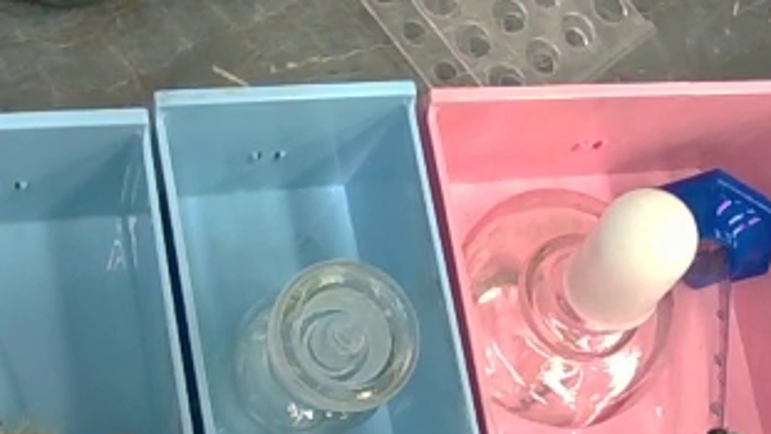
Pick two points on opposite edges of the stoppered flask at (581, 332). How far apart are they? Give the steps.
Physical size ≈ 7.4 cm
Endpoints: (581, 194), (581, 425)
Size in the image = 425 − 194 = 231 px
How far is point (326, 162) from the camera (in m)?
0.320
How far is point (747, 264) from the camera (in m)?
0.360
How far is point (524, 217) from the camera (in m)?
0.309
